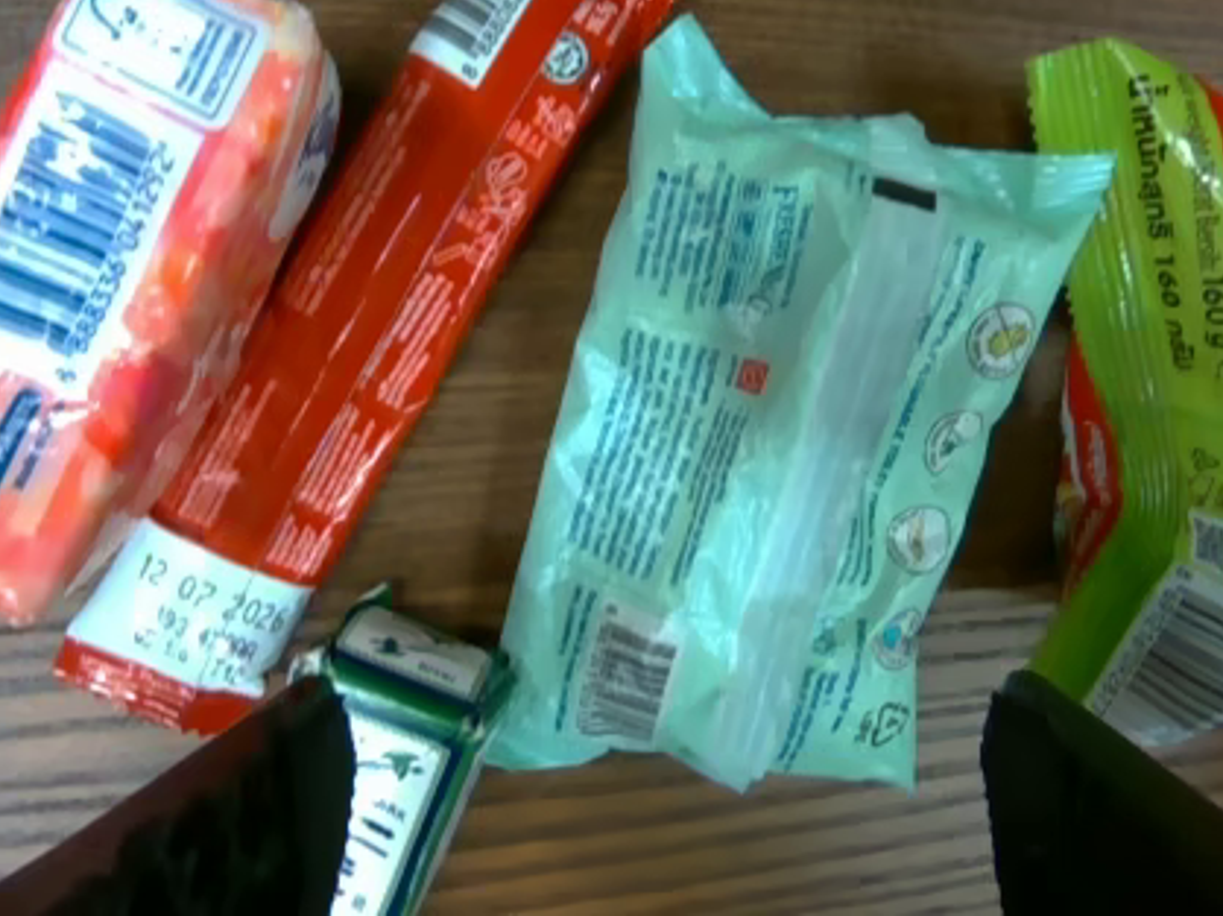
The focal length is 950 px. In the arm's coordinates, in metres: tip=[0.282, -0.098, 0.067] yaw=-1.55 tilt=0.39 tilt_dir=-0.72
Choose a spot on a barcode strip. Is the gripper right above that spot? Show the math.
Barcode strip: at (630, 662)
Spot straight below the gripper: (559, 524)
Offset right in the picture ≈ 0.011 m
Offset up in the picture ≈ -0.022 m
Picture right, in the arm's axes = (cos(yaw), sin(yaw)) = (cos(-1.55), sin(-1.55)) = (0.021, -1.000)
Picture up, in the arm's axes = (-sin(yaw), cos(yaw)) = (1.000, 0.021)
Move = offset right · picture right + offset up · picture up = 0.011 · (0.021, -1.000) + (-0.022) · (1.000, 0.021) = (-0.022, -0.011) m
New position = tip + move = (0.282, -0.098) + (-0.022, -0.011) = (0.260, -0.109) m
Distance to move = √((-0.022)² + (-0.011)²) = 0.025 m
Lined up (within 0.02 m)? 0.025 ≥ 0.02, so no
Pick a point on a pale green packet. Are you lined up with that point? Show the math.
Pale green packet: at (838, 256)
Spot straight below the gripper: (559, 524)
Offset right in the picture ≈ 0.040 m
Offset up in the picture ≈ 0.046 m
Picture right, in the arm's axes = (cos(yaw), sin(yaw)) = (cos(-1.55), sin(-1.55)) = (0.021, -1.000)
Picture up, in the arm's axes = (-sin(yaw), cos(yaw)) = (1.000, 0.021)
Move = offset right · picture right + offset up · picture up = 0.040 · (0.021, -1.000) + 0.046 · (1.000, 0.021) = (0.047, -0.039) m
New position = tip + move = (0.282, -0.098) + (0.047, -0.039) = (0.329, -0.137) m
Distance to move = √(0.047² + (-0.039)²) = 0.061 m
Lined up (within 0.02 m)? 0.061 ≥ 0.02, so no
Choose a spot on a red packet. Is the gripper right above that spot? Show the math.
Red packet: at (59, 358)
Spot straight below the gripper: (559, 524)
Offset right in the picture ≈ -0.059 m
Offset up in the picture ≈ 0.036 m
Picture right, in the arm's axes = (cos(yaw), sin(yaw)) = (cos(-1.55), sin(-1.55)) = (0.021, -1.000)
Picture up, in the arm's axes = (-sin(yaw), cos(yaw)) = (1.000, 0.021)
Move = offset right · picture right + offset up · picture up = -0.059 · (0.021, -1.000) + 0.036 · (1.000, 0.021) = (0.035, 0.060) m
New position = tip + move = (0.282, -0.098) + (0.035, 0.060) = (0.317, -0.038) m
Distance to move = √(0.035² + 0.060²) = 0.069 m
Lined up (within 0.02 m)? 0.069 ≥ 0.02, so no
